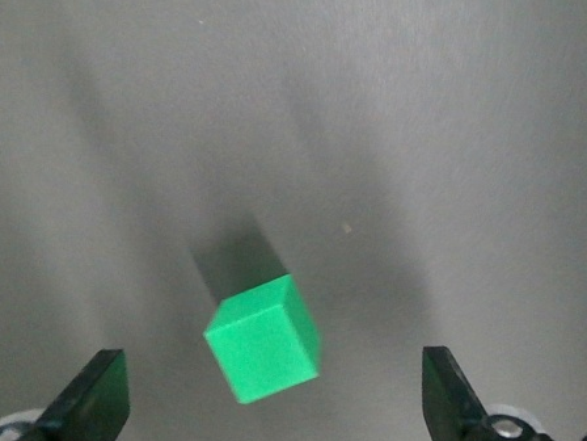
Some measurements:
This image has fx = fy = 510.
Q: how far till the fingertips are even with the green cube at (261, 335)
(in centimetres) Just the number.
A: 4.3
